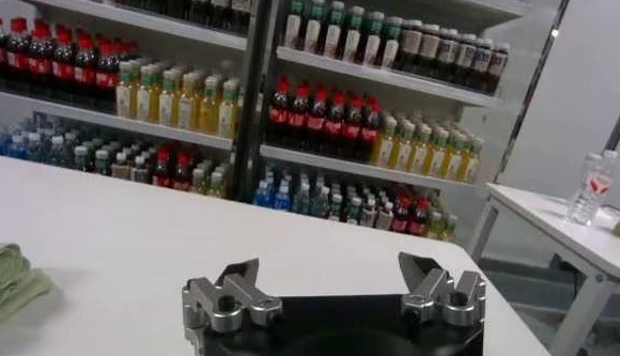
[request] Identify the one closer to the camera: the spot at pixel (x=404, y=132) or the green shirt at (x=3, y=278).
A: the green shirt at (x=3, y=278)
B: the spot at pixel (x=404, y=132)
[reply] A
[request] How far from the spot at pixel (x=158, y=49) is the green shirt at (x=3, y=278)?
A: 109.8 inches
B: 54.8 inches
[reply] B
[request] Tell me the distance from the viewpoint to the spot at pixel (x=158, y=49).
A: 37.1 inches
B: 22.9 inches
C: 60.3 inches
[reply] C
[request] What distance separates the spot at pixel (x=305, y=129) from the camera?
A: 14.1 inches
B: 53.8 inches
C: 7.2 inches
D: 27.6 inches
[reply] B
